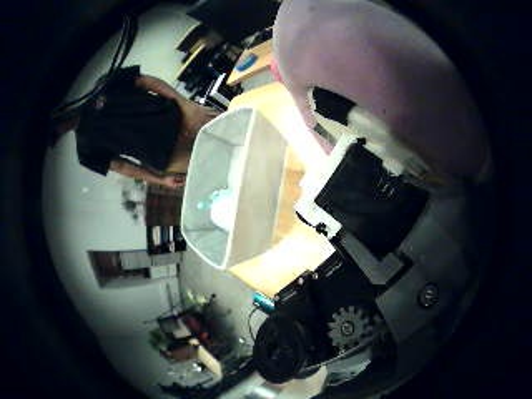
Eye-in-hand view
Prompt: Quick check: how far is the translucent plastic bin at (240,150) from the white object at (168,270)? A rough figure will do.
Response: approx. 341 cm

